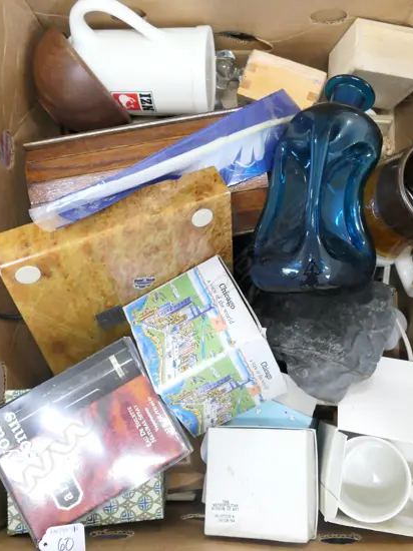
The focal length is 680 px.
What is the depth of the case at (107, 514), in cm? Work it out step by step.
Edges: (6, 498), (165, 498)
Real size ≈ 16.6 cm
Size in the image = 165 - 6 = 159 px
Distance from the camera = focal length × real size / size in the image = 680 × 16.6 / 159 = 71.0 cm
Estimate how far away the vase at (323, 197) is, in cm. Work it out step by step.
Edges: (330, 77), (319, 290)
Real size ≈ 20.5 cm
Size in the image = √((330 - 319)² + (290 - 77)²) = 213 px
Distance from the camera = focal length × real size / size in the image = 680 × 20.5 / 213 = 65.4 cm
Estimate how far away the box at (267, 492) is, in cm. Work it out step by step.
Edges: (261, 428), (261, 539)
Real size ≈ 11.2 cm
Size in the image = 539 - 428 = 111 px
Distance from the camera = focal length × real size / size in the image = 680 × 11.2 / 111 = 68.6 cm
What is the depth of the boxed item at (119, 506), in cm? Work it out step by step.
Edges: (6, 498), (165, 498)
Real size ≈ 16.6 cm
Size in the image = 165 - 6 = 159 px
Distance from the camera = focal length × real size / size in the image = 680 × 16.6 / 159 = 71.0 cm
